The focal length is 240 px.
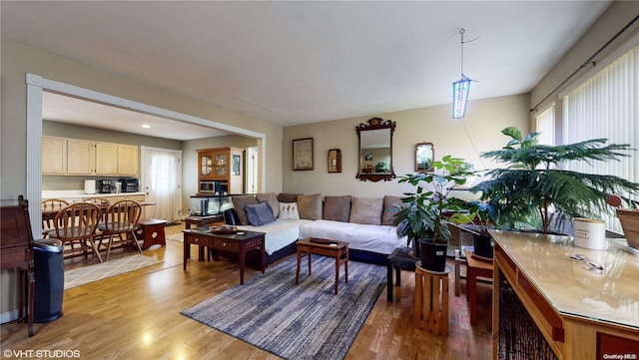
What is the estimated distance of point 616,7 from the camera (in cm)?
166

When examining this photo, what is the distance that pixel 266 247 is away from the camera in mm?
3387

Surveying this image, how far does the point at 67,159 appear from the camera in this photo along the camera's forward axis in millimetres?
5023

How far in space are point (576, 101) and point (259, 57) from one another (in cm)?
308

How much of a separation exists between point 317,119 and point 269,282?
3.30 m

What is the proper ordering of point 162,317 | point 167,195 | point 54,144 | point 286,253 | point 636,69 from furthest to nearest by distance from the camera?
1. point 167,195
2. point 54,144
3. point 286,253
4. point 162,317
5. point 636,69

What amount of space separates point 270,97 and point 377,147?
2.15 m

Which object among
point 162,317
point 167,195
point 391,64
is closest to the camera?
point 162,317

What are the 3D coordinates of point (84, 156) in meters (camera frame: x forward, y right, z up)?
(5.25, -5.09, 0.52)

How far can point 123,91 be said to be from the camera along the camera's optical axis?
2893 millimetres

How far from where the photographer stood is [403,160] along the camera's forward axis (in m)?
4.36

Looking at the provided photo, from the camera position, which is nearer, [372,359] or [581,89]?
[372,359]

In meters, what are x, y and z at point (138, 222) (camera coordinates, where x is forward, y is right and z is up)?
(4.18, -3.12, -0.74)

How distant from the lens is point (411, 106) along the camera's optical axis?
412 centimetres

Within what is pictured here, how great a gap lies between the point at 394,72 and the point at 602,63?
1.64 m

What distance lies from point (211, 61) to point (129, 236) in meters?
3.50

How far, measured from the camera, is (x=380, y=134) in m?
4.54

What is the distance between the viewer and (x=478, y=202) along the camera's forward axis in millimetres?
2006

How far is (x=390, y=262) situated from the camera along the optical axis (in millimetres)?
2506

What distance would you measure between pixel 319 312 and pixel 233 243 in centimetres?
134

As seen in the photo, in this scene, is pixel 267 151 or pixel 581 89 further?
pixel 267 151

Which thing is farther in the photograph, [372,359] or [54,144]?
[54,144]

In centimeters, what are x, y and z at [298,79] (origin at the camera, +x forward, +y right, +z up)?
(301, -27, 125)
